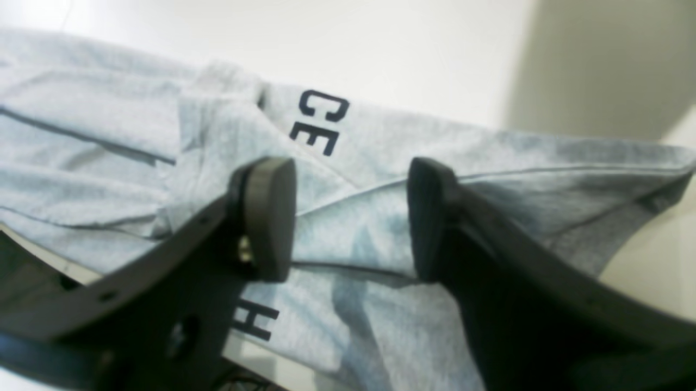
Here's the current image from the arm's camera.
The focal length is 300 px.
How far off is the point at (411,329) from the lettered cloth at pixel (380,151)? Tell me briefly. Roughly 11.1 cm.
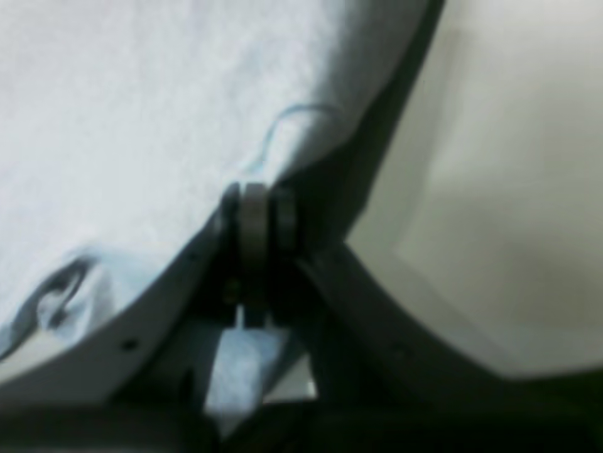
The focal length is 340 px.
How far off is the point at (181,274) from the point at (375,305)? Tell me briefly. Roughly 4.3 cm.
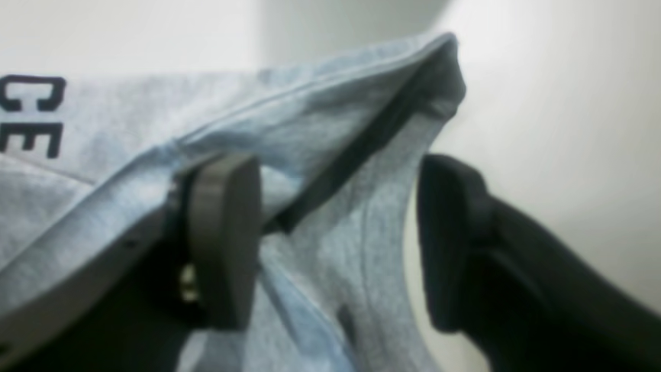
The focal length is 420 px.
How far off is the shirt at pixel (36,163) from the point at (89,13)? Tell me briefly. Roughly 8.4 cm.
